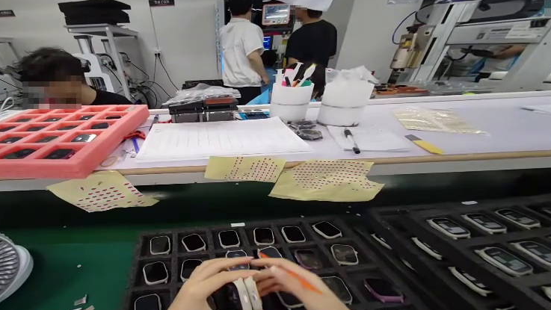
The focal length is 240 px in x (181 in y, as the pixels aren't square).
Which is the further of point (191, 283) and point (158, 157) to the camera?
point (158, 157)

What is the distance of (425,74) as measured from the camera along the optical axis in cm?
155.3

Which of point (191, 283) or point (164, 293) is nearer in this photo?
point (191, 283)

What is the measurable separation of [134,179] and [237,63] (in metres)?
1.95

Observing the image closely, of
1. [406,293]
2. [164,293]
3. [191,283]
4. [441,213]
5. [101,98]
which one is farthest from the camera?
[101,98]

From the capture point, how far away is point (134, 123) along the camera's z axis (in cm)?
47.6

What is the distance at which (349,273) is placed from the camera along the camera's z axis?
16.90 inches

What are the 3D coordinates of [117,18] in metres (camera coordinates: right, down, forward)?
(-1.270, -1.495, 1.773)

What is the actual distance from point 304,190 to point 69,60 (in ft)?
3.48

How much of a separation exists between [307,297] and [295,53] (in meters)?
2.17

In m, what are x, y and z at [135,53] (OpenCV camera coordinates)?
(-1.617, -1.592, 2.568)

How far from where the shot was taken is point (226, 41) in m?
1.95

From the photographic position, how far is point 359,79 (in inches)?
20.86

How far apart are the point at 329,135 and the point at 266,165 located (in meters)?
0.19

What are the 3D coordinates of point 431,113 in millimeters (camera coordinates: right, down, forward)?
(365, -132, 725)

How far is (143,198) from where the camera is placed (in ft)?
1.30

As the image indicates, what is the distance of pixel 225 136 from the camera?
47.5 centimetres

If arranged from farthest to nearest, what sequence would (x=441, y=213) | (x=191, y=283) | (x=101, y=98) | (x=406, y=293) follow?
1. (x=101, y=98)
2. (x=441, y=213)
3. (x=406, y=293)
4. (x=191, y=283)

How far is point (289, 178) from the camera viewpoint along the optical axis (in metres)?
0.43

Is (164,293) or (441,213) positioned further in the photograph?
(441,213)

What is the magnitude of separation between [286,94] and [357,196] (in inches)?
12.43

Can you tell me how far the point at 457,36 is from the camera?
1.30 m

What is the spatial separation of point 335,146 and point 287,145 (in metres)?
0.08
